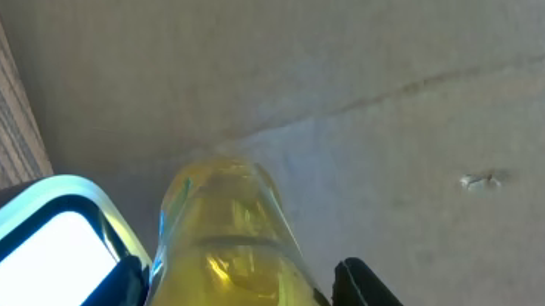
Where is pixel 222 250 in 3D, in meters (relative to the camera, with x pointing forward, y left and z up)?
(0.087, 0.009, -0.017)

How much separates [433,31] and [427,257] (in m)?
0.099

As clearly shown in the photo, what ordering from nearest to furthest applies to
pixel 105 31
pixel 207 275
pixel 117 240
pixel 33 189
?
pixel 207 275
pixel 33 189
pixel 117 240
pixel 105 31

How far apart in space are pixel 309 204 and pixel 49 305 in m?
0.121

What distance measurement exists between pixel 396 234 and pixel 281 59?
9.6 centimetres

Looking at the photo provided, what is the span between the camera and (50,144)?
28.2 centimetres

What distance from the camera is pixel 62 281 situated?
174 mm

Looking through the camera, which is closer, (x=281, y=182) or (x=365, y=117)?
(x=365, y=117)

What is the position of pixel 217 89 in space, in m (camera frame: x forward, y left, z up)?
(0.242, 0.028, 0.033)

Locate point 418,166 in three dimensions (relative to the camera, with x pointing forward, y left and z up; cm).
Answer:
(21.2, -6.3, -0.5)

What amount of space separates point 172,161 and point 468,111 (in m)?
0.151

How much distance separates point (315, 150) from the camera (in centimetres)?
23.0

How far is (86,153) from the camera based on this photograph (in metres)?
0.286

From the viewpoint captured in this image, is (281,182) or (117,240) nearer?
(117,240)

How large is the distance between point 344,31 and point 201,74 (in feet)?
0.255

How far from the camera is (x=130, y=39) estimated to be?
10.09 inches

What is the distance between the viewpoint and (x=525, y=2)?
0.181m

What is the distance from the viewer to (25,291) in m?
0.164

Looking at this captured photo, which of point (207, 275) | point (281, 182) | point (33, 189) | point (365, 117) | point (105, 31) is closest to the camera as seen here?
point (207, 275)

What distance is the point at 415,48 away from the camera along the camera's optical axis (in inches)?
7.90

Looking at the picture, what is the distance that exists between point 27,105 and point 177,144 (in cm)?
9.6

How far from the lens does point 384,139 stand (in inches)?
8.48

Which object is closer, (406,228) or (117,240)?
(117,240)
